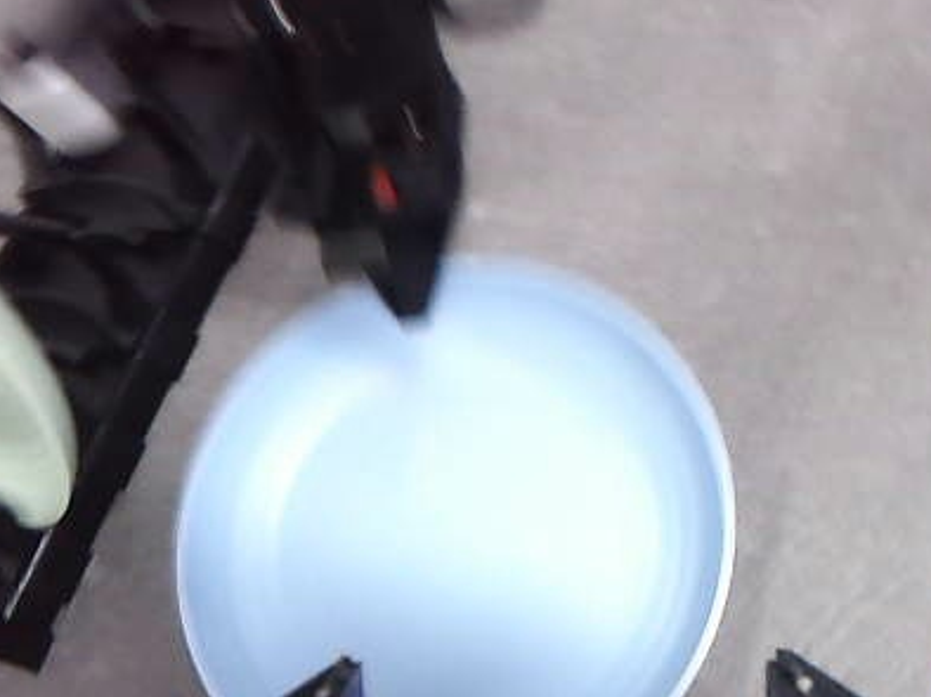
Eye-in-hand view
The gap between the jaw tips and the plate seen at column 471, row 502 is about 0.27 meters.
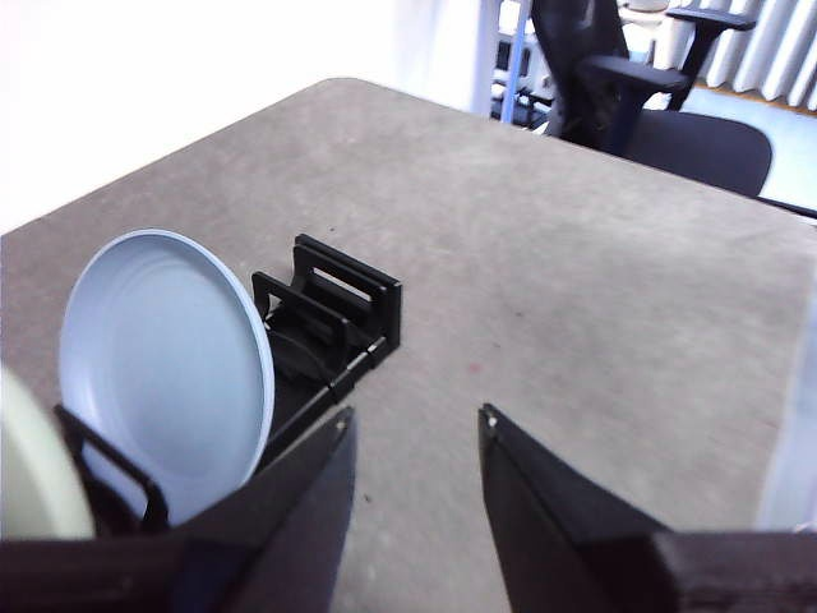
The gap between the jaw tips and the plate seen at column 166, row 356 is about 0.33 meters.
